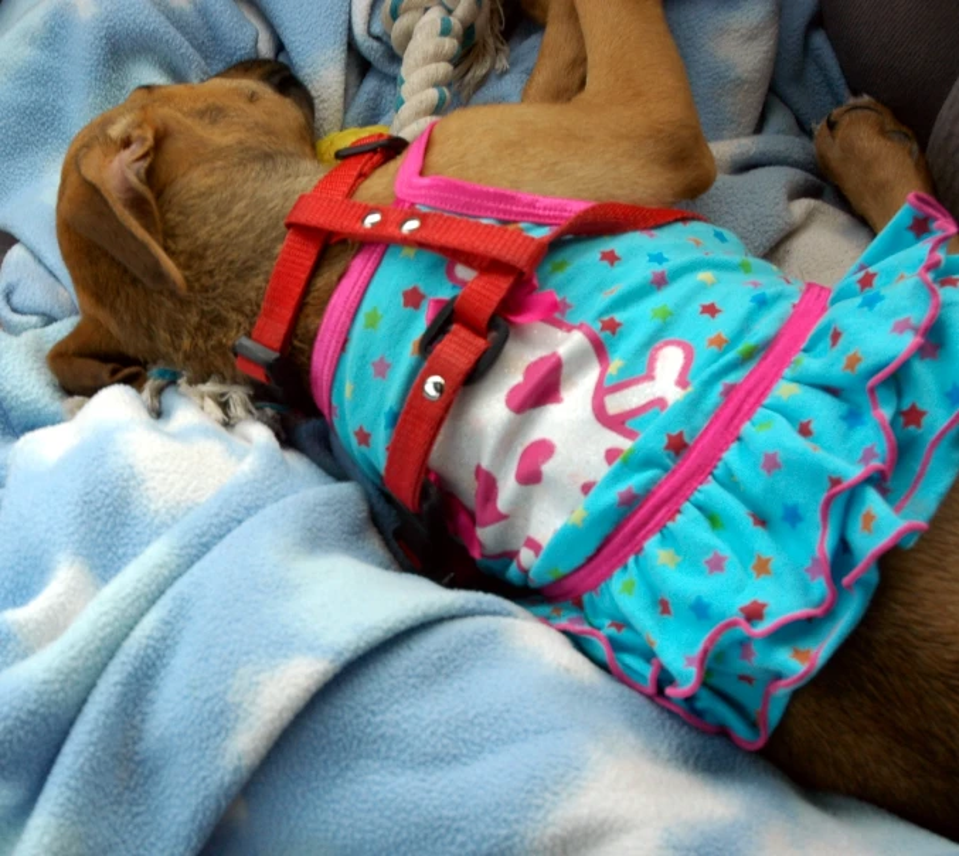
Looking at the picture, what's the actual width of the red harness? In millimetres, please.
200
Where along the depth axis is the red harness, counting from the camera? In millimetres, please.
579
